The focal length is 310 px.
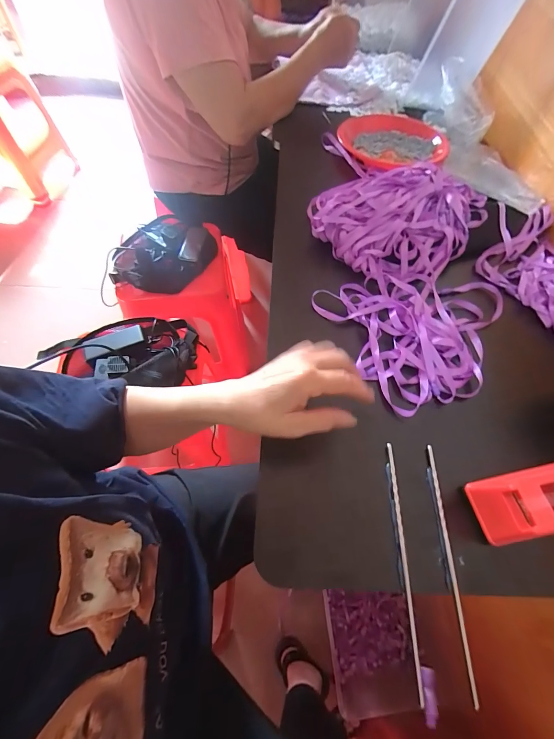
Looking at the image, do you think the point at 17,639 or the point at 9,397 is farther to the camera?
the point at 9,397

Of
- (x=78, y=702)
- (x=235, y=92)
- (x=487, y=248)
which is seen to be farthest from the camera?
(x=235, y=92)

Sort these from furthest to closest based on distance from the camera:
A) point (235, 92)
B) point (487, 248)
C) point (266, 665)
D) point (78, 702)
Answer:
point (266, 665)
point (235, 92)
point (487, 248)
point (78, 702)

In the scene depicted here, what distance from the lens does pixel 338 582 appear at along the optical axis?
0.983ft

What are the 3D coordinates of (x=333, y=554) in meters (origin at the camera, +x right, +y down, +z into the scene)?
(0.056, 0.184, 0.311)

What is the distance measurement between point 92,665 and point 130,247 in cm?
92.5

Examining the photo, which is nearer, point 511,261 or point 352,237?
point 352,237

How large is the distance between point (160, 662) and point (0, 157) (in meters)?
2.445

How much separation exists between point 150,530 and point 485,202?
733 millimetres

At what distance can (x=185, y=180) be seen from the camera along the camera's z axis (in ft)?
2.954

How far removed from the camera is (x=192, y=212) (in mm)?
1004

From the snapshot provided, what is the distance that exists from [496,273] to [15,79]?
8.187 ft

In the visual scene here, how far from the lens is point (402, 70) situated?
874 millimetres

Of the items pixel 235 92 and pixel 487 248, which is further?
pixel 235 92

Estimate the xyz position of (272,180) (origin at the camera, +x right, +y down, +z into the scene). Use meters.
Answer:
(-0.013, -0.557, 0.921)

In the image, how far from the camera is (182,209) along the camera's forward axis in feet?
3.292

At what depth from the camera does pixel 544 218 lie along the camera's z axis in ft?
1.854

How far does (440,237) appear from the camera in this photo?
52.4 cm

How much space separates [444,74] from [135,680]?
1.146 m

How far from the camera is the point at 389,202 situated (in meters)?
0.502

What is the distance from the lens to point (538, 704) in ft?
1.871

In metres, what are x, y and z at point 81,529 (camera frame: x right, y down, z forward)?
(-0.149, 0.122, 0.238)

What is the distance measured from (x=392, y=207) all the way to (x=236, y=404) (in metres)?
0.424
